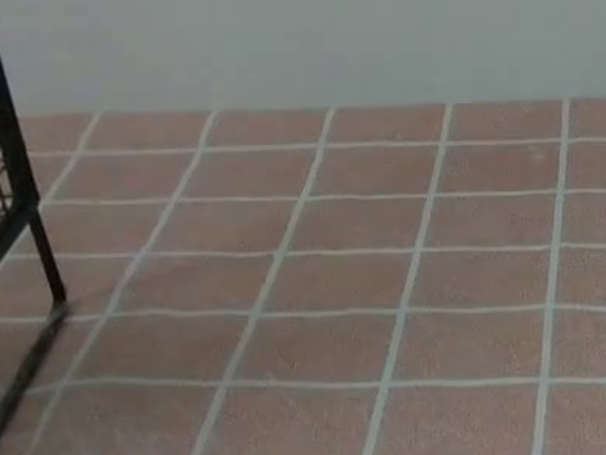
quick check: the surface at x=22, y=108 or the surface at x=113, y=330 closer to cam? surface at x=113, y=330
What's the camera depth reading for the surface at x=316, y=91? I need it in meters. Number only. 0.579
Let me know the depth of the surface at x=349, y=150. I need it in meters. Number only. 0.549
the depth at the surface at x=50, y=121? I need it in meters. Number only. 0.604
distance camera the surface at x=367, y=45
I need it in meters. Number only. 0.565
